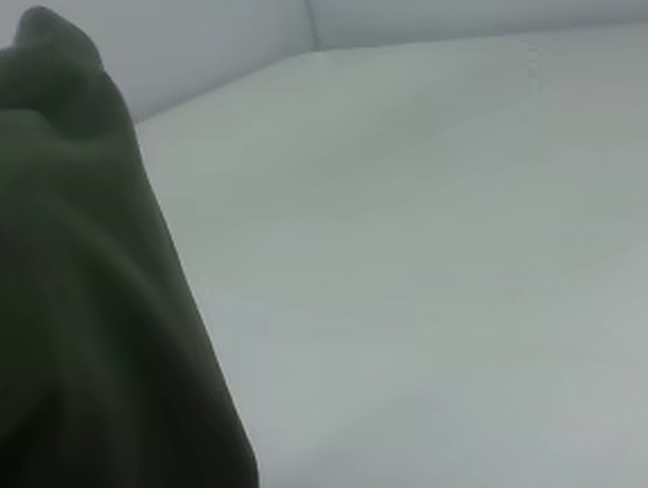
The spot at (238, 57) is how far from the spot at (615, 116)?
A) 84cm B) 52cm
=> B) 52cm
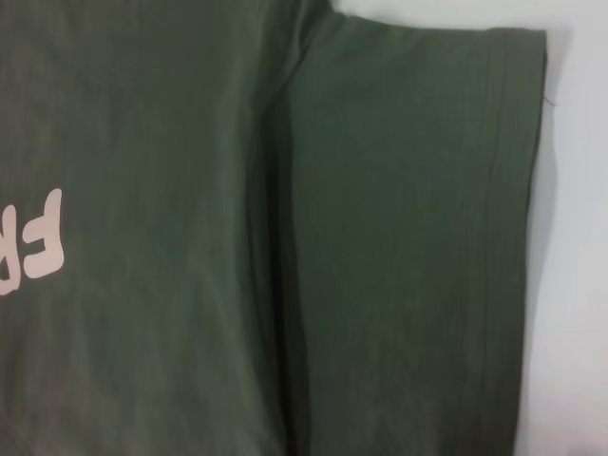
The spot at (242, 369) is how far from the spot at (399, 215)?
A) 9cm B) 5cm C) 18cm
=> A) 9cm
